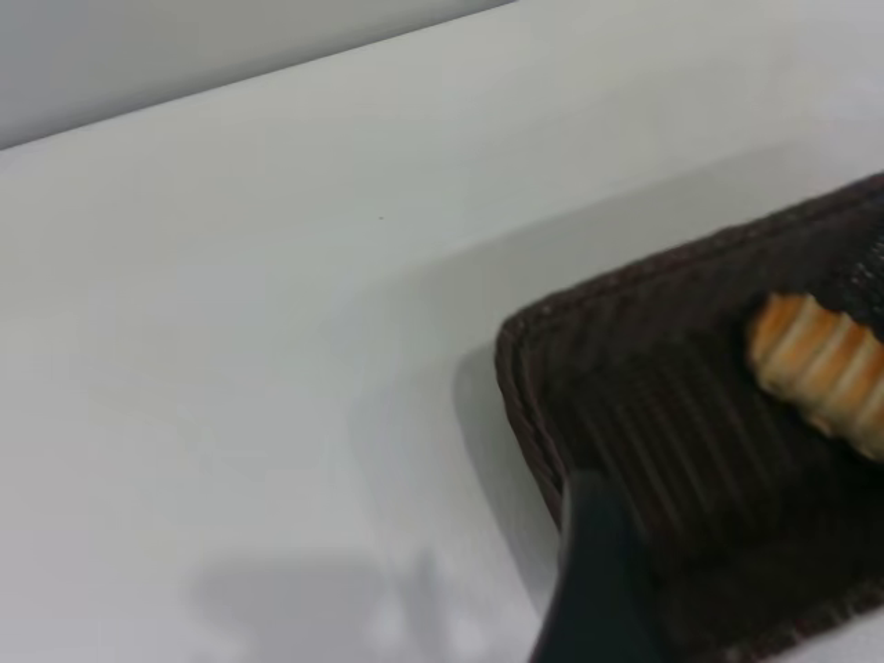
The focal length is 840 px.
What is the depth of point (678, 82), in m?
0.604
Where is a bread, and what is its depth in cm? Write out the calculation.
Pixel: (822, 373)
Edge pixels: (802, 416), (858, 324)
Apparent size = √((858 − 802)² + (416 − 324)²) = 108 px
Physical size ≈ 6.2 cm
Distance = focal length × physical size / apparent size = 840 × 6.2 / 108 = 48.2 cm
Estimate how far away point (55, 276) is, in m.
0.506
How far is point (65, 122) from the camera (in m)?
0.565
